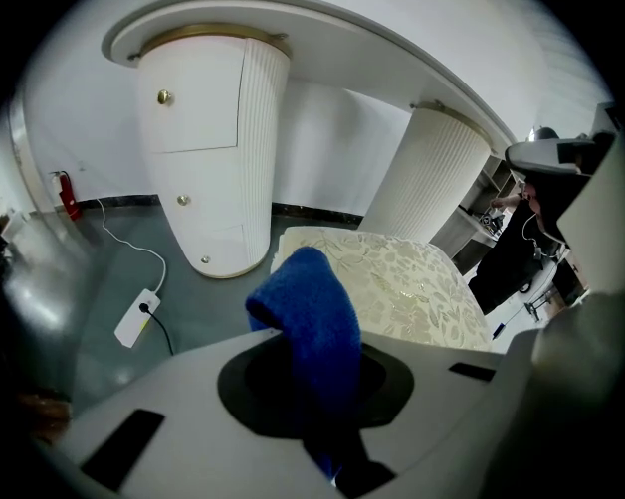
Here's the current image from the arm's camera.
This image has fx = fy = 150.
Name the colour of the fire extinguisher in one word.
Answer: Red
Check which of the blue cloth at pixel (313, 317) and pixel (202, 216) is farther from the camera. Tell me briefly.
Answer: Pixel (202, 216), I'd say.
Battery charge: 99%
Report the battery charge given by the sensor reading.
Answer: The battery charge is 99%.
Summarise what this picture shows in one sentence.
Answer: A gripper's wide-angle camera shows a blue cloth in front of a patterned cream seat, with a white desk with fluted pedestals behind it and a person off to the right.
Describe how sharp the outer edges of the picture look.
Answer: The outer edges are dark and blurry.
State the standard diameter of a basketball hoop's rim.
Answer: 18 inches (about 46 cm)
How far is the blue cloth at pixel (313, 317) to pixel (264, 199) in cm? Round it. Tell me briefly.
Answer: Best guess: 45 centimeters.
